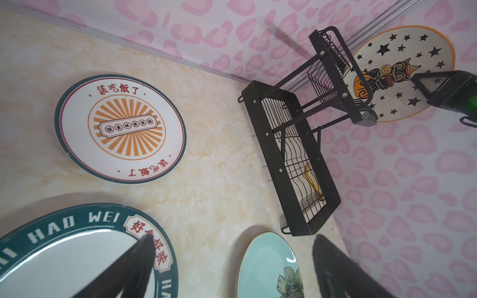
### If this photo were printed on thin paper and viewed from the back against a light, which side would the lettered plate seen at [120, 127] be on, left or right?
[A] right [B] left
A

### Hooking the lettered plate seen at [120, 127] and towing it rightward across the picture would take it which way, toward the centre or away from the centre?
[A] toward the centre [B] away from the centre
A

